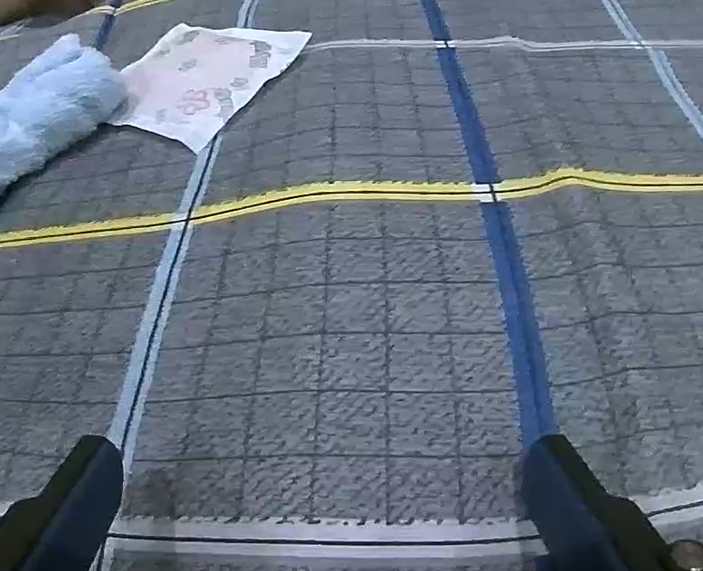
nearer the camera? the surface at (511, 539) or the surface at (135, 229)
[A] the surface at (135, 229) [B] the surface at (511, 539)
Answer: B
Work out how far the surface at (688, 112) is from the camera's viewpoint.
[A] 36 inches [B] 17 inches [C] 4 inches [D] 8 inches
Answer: D
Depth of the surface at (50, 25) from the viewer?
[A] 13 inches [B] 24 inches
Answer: A
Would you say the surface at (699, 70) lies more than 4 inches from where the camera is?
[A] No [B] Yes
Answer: B
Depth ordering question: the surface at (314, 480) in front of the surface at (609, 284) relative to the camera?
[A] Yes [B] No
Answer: A
